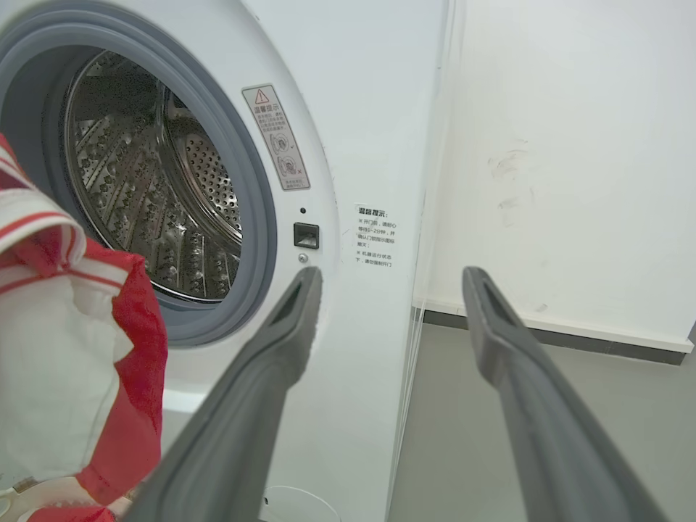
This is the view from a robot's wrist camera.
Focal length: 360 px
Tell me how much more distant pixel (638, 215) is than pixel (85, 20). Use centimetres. Pixel (638, 215) sits 42.8 centimetres further back.
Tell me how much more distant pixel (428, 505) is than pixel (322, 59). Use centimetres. Pixel (428, 505) sits 32.9 centimetres further back.
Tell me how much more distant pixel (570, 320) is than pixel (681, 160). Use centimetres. Pixel (570, 320) sits 20.6 centimetres further back.
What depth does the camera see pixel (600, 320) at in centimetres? Somewhere near 84.0 centimetres.
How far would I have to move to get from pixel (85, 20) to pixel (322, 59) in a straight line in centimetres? About 21.1 centimetres, straight-line.
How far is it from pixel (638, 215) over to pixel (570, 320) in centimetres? They're about 30.0 centimetres apart.
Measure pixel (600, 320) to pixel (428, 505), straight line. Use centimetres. roughly 63.1 centimetres
